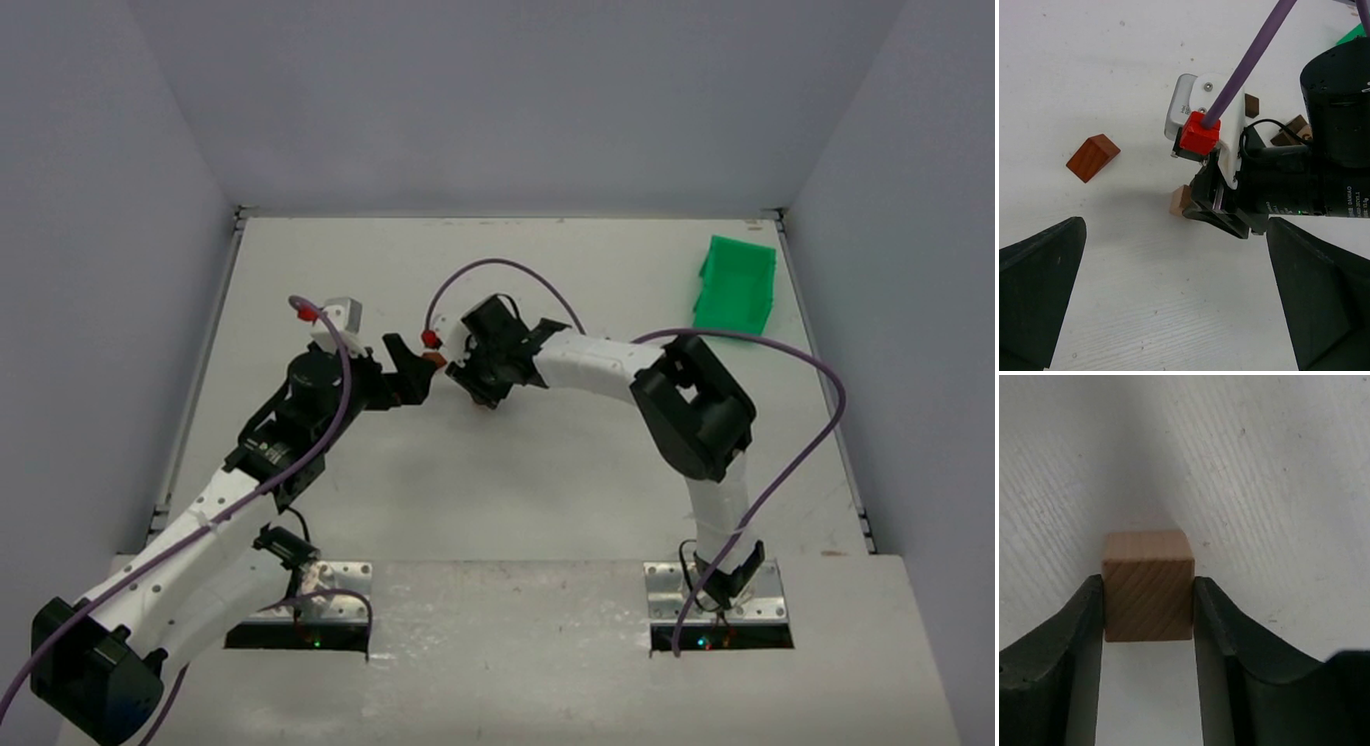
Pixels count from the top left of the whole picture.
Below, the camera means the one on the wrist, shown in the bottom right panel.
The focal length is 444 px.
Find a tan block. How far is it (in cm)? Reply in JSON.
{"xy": [1147, 572], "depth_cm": 13.9}
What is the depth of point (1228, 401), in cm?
16.5
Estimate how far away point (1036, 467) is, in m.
0.17
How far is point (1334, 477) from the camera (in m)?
0.17
